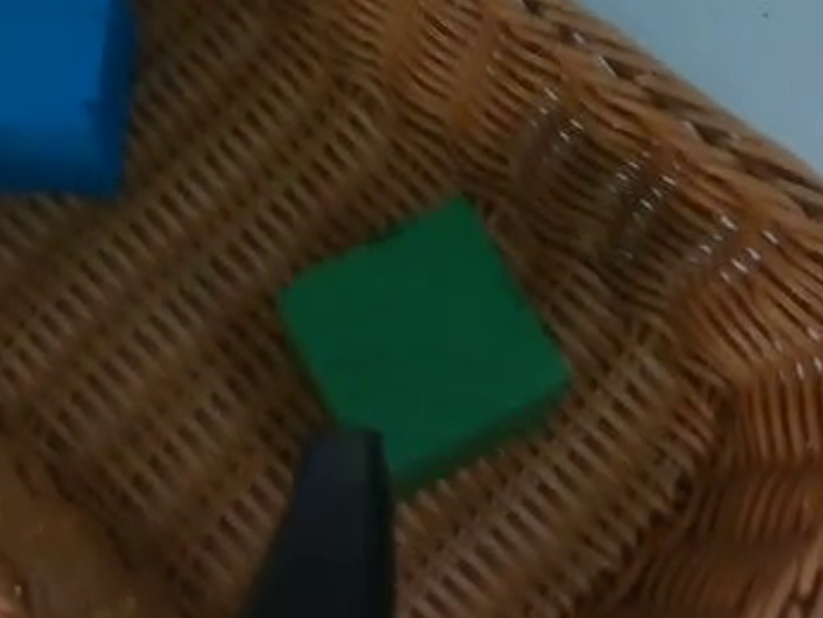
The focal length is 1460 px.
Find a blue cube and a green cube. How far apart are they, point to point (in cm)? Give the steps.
Blue cube: pixel (13, 56), depth ≈ 34.9 cm
Green cube: pixel (416, 335), depth ≈ 31.9 cm
Gap across the image ≈ 11.2 cm
Depth gap = 34.9 − 31.9 = 3.0 cm
Distance = √(gap across the image² + depth gap²) = √(11.2² + 3.0²) = 11.6 cm
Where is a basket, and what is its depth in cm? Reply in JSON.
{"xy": [51, 397], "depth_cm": 37.0}
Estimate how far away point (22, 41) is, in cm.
35.0
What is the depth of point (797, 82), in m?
0.403
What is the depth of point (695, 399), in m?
0.360
